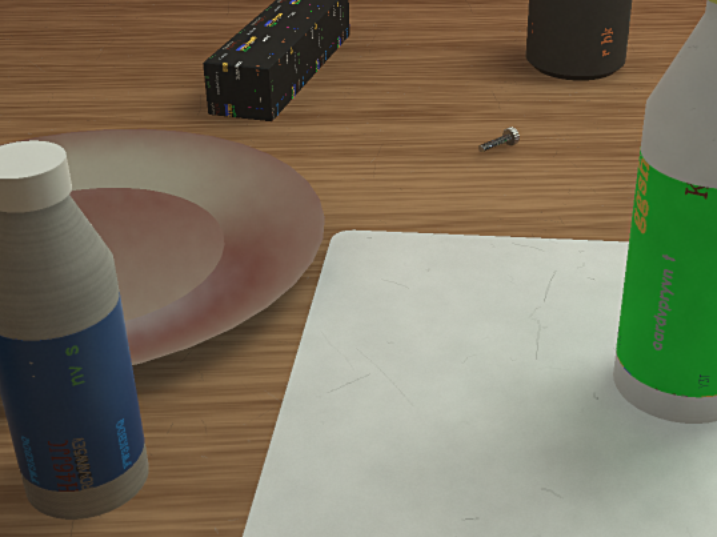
how about the plate at [159, 223], is it farther than 28 cm from the camera
Yes or no?
yes
How much distance lies between the spot at [95, 415] and the plate at [159, 223], point to point? Use cm. No need to be exact.
23 cm
Along the viewing direction, how far away is the bottle at [56, 337]? Use cm. No need to be exact.
40 cm
